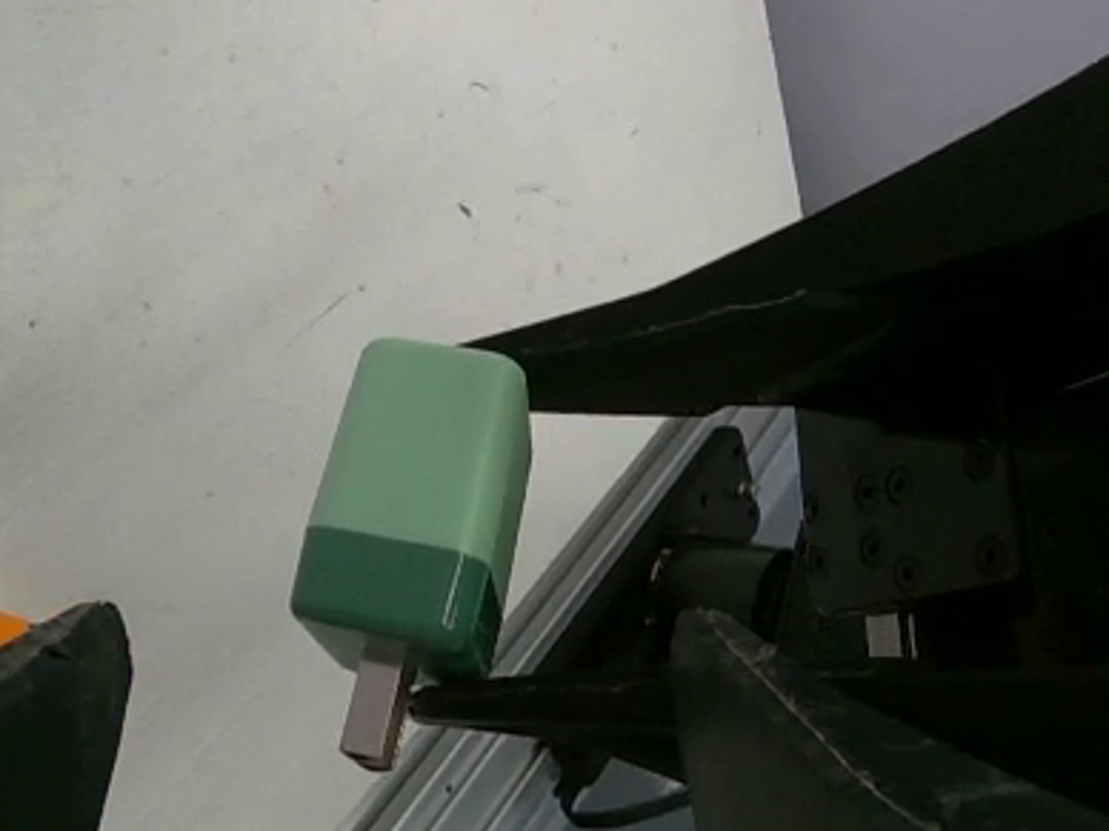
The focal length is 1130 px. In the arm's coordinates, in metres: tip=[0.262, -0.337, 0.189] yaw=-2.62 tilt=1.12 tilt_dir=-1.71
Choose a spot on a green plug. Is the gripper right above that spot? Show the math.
Green plug: pixel (421, 495)
Spot straight below the gripper: (356, 627)
Error right in the picture ≈ 0.010 m
Error up in the picture ≈ 0.017 m
Picture right, in the arm's axes = (cos(yaw), sin(yaw)) = (cos(-2.62), sin(-2.62)) = (-0.867, -0.498)
Picture up, in the arm's axes = (-sin(yaw), cos(yaw)) = (0.498, -0.867)
Move = error right × picture right + error up × picture up = 0.010 × (-0.867, -0.498) + 0.017 × (0.498, -0.867) = (0.000, -0.020) m
Goal = tip + move = (0.262, -0.337) + (0.000, -0.020) = (0.262, -0.357) m
Length of the move = √(0.000² + (-0.020)²) = 0.02000 m
Lined up (within 0.02 m)? 0.02000 ≥ 0.02, so no
